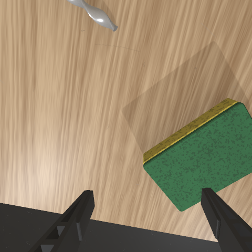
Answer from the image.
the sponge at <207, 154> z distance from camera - 171 mm
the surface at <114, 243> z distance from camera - 1365 mm
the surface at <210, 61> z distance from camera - 171 mm
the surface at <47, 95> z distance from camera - 197 mm
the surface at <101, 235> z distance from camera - 1347 mm
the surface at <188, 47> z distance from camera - 169 mm
